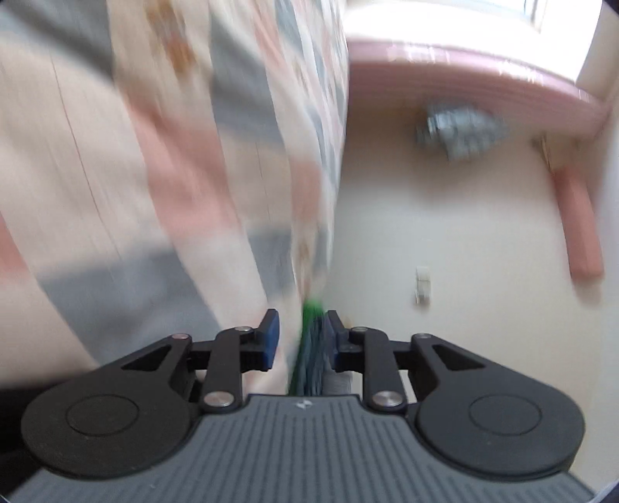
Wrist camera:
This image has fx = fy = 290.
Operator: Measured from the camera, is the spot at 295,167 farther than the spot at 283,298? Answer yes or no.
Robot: No.
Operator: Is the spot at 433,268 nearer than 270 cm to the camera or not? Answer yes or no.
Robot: Yes.
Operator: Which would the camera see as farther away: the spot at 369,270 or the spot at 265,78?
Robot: That would be the spot at 369,270.
